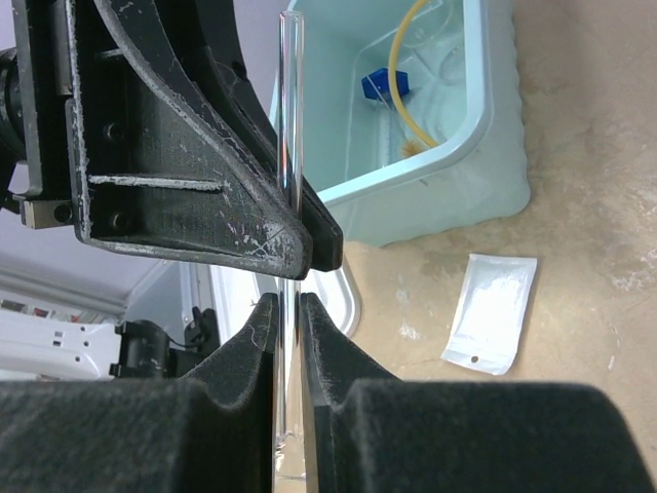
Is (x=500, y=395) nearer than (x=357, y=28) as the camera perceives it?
Yes

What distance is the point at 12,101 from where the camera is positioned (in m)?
0.170

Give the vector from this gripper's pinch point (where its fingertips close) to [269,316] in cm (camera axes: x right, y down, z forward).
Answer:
(-0.2, 0.0, -3.5)

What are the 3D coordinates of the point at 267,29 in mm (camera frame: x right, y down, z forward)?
(-79, -276, 564)

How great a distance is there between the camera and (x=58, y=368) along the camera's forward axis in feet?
1.457

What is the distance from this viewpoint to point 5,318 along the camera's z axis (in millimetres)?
422

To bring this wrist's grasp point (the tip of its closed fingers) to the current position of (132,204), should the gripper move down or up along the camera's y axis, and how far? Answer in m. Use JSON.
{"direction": "up", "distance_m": 0.032}

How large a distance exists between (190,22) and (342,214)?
23.7 centimetres

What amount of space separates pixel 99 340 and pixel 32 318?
0.071m

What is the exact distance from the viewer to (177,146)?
13.6 centimetres

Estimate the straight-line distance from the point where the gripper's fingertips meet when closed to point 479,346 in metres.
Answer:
0.265

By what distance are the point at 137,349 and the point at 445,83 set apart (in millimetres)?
457

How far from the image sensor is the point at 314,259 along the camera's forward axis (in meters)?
0.134

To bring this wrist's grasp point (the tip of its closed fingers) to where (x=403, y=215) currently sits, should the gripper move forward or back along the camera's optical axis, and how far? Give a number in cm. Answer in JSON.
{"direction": "forward", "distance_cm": 22.8}

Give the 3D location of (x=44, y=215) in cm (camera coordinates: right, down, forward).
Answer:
(-9.6, -1.1, 14.3)

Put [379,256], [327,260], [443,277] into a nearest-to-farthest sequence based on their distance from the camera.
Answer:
[327,260]
[443,277]
[379,256]

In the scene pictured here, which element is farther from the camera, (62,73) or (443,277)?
(443,277)

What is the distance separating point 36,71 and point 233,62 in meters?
0.065

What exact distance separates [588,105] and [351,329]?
0.289 metres

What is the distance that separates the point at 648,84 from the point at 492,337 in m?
0.227

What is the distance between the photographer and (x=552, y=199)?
377mm

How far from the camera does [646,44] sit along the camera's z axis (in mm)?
370

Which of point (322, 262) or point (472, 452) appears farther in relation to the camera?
point (322, 262)

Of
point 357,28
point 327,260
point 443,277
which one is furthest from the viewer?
point 357,28

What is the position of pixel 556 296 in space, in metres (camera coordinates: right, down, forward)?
(0.171, 0.038, 0.348)

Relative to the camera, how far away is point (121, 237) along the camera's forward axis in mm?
147

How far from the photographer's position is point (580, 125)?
0.382 meters
